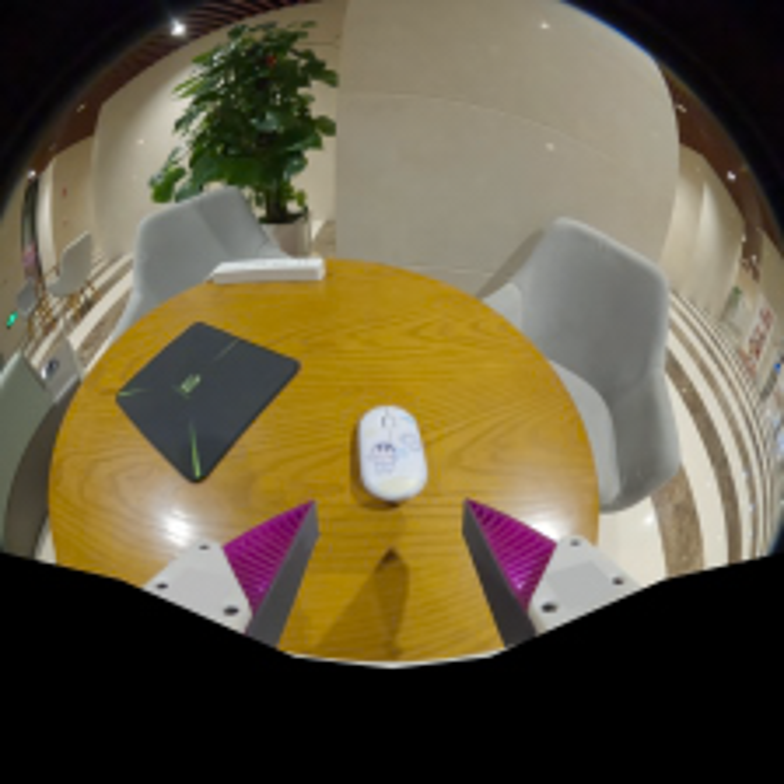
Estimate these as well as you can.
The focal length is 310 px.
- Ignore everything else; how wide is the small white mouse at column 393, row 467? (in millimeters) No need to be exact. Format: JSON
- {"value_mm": 54}
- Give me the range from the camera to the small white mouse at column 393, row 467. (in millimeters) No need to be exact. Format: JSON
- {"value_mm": 261}
